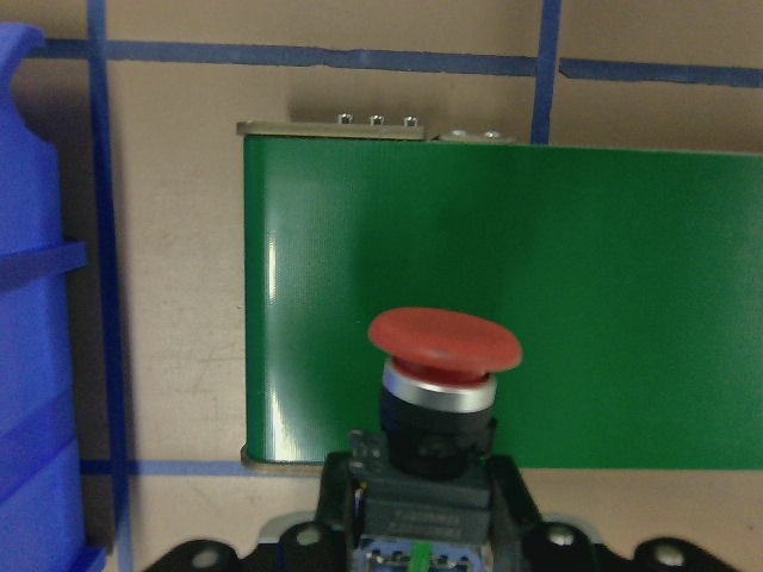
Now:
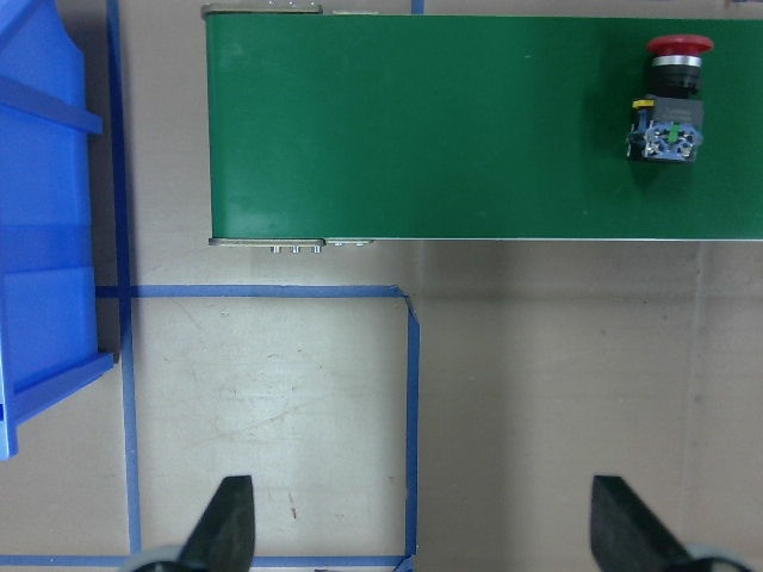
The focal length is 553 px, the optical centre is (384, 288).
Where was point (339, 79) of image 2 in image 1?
[445, 239]
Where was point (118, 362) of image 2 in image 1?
[113, 555]
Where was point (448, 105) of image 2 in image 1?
[606, 281]
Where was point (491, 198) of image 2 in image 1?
[656, 412]
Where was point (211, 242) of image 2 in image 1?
[246, 464]
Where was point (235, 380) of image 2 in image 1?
out of view
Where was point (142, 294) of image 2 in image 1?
[144, 472]
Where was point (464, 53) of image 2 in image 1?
[638, 205]
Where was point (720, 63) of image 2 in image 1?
out of view
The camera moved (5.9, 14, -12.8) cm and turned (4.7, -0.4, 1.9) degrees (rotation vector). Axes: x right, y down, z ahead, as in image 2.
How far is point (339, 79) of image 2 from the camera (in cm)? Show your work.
Match in image 1: (445, 239)
Lens distortion: small
Without the rotation = (445, 239) rotated by (-4.7, 0.4, -1.9) degrees = (448, 282)
Disparity in y = 282 - 79 = 203 px
Pixels from centre = 282 - 288 = -6 px
Depth = (focal length * move down - pixels from centre * move ahead) / disparity = (553 * 14 - (-6) * (-12.8)) / 203 = (7742 - 76.8) / 203 = 7665.2 / 203 = 37.8 cm
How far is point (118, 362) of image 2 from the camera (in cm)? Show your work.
Match in image 1: (113, 555)
Lens distortion: small
Without the rotation = (113, 555) rotated by (-4.7, 0.4, -1.9) degrees = (116, 622)
Disparity in y = 622 - 362 = 260 px
Pixels from centre = 622 - 288 = 334 px
Depth = (focal length * move down - pixels from centre * move ahead) / disparity = (553 * 14 - 334 * (-12.8)) / 260 = (7742 - (-4275.2)) / 260 = 12017.2 / 260 = 46.2 cm
